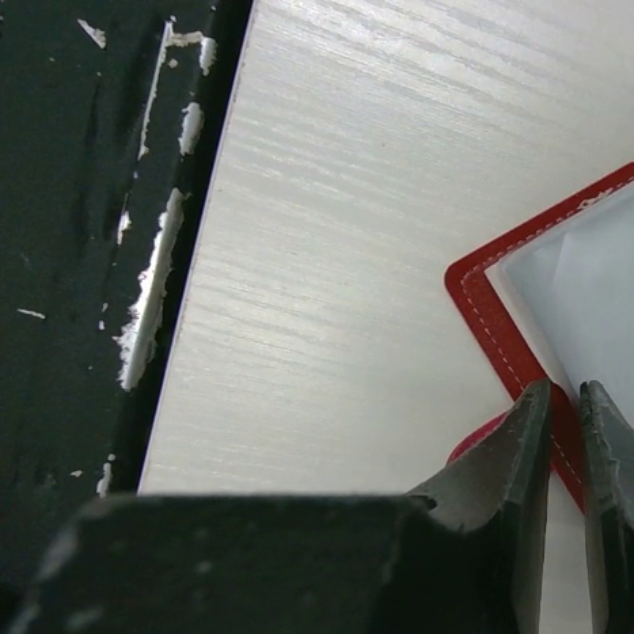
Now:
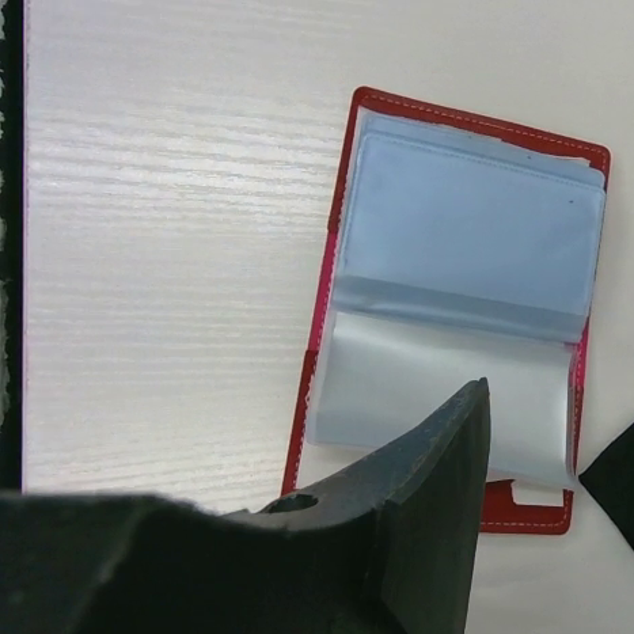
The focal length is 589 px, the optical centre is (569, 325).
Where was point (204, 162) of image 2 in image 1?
[460, 97]
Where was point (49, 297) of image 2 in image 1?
[229, 230]
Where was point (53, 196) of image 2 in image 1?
[267, 94]
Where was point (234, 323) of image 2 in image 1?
[435, 324]
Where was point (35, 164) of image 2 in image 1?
[258, 45]
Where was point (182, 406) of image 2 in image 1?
[347, 412]
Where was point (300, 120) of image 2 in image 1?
[595, 71]
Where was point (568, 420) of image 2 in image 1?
out of view
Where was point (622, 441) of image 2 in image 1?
out of view
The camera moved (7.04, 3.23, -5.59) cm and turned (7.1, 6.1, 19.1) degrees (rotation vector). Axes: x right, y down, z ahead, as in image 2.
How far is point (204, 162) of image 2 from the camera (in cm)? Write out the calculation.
Same point in image 1: (460, 97)
Lens distortion: small
Corrected for the turn = (460, 97) rotated by (-7.1, -6.1, -19.1) degrees = (342, 228)
Parallax in x = 342 - 204 = 138 px
Pixels from centre = 342 - 569 = -227 px
Depth = (focal length * move right - pixels from centre * move ahead) / parallax = (589 * 7.04 - (-227) * (-5.59)) / 138 = (4146.56 - 1268.93) / 138 = 2877.63 / 138 = 20.9 cm
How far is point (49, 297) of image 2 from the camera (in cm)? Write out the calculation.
Same point in image 1: (229, 230)
Lens distortion: too large to triangulate
Estimated depth ~ 18.4 cm
